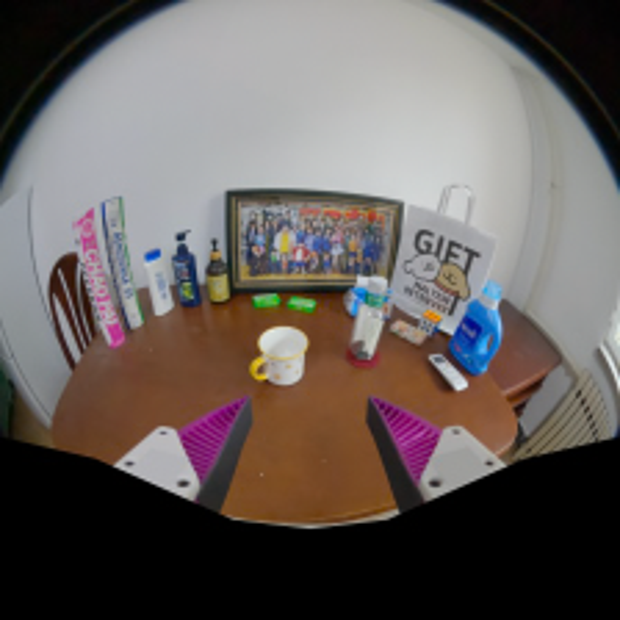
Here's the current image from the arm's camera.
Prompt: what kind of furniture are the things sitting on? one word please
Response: table

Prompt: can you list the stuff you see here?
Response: there's a mug, a framed picture, several bottles, two long upright boxes, two small green packets, a paper gift bag, a white remote-like object and some chairs.

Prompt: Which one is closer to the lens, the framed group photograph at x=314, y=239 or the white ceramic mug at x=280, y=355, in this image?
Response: The white ceramic mug.

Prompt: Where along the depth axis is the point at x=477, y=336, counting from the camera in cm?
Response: About 51.3 centimetres.

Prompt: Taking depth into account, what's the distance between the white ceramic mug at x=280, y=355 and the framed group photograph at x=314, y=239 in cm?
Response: About 46.5 centimetres.

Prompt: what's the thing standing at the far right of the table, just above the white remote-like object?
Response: it's a blue plastic bottle with a handle, like a laundry detergent bottle.

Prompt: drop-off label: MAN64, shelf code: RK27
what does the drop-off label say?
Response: the drop-off label says MAN64.

